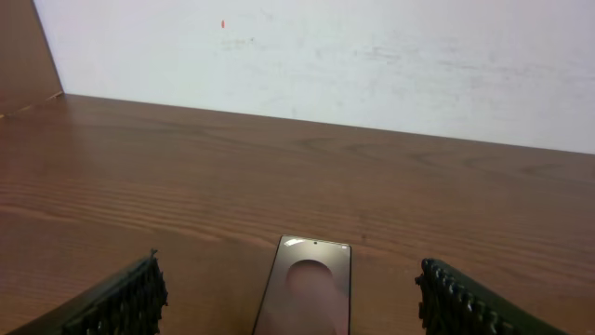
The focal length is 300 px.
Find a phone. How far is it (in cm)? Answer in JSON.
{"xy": [307, 299], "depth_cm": 27.3}
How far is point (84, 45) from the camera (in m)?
0.565
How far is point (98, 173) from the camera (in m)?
0.407
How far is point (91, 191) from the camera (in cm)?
37.6
